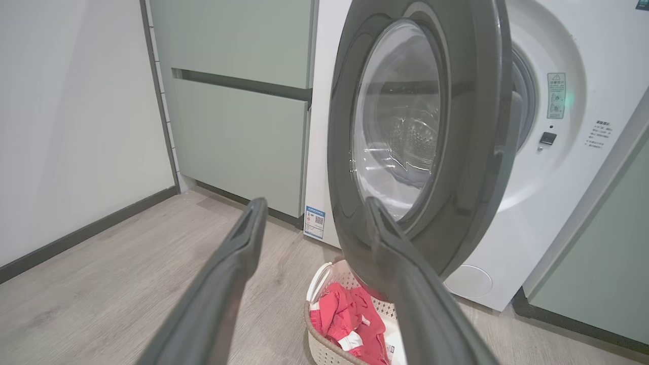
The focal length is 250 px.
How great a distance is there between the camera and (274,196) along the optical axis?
844mm

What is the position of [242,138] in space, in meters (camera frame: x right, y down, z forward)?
(-0.260, -0.114, 0.793)

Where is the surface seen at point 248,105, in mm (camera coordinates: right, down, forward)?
(-220, -201, 725)

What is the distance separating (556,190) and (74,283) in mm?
1180

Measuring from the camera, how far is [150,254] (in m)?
0.77

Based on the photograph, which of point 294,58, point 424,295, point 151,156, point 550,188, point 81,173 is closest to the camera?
point 424,295

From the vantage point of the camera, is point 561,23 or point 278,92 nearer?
point 561,23

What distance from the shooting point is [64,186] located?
70.8 cm

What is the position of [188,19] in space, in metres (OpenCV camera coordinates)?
(-0.382, -0.438, 0.689)

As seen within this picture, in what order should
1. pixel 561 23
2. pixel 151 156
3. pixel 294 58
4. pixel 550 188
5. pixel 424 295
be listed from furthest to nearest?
pixel 151 156
pixel 294 58
pixel 550 188
pixel 561 23
pixel 424 295

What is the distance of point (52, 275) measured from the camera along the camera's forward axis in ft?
2.17

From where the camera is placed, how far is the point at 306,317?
455 mm

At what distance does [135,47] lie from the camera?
2.470ft

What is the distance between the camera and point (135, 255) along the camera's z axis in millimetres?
758

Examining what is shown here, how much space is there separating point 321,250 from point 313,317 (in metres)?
0.35

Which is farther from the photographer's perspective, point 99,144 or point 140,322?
point 99,144

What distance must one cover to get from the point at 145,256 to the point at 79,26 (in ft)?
2.19

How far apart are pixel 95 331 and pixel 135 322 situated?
8.5cm

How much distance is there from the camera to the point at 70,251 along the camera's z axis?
744 millimetres

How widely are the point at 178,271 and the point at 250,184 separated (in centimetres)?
33.6

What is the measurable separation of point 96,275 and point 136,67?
638 millimetres

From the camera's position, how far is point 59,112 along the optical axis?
25.31 inches

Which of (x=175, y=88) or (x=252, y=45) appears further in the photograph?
(x=175, y=88)
